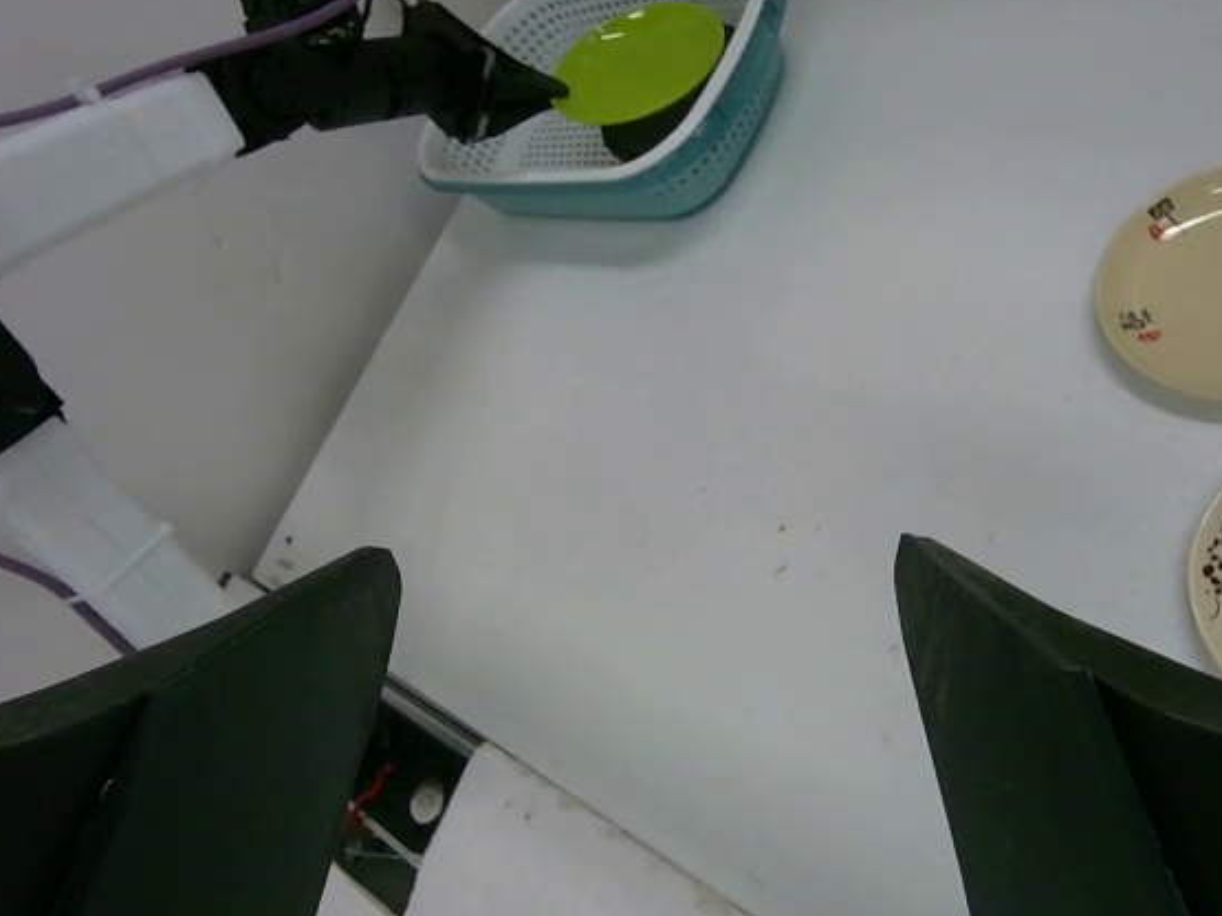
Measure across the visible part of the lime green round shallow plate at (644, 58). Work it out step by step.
Physical size ≈ 14.8 cm
Edge pixels: (555, 105), (720, 22)
Apparent size = sqrt((720 - 555)^2 + (105 - 22)^2) = 185 px
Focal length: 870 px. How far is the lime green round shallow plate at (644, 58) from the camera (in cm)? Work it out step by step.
Distance from the camera = focal length * physical size / apparent size = 870 * 14.8 / 185 = 69.6 cm
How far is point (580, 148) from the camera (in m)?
0.834
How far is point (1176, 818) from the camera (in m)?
0.066
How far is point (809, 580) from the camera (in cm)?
52.3
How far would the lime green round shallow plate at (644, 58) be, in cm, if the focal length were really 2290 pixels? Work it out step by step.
Distance from the camera = focal length * physical size / apparent size = 2290 * 14.8 / 185 = 183.2 cm
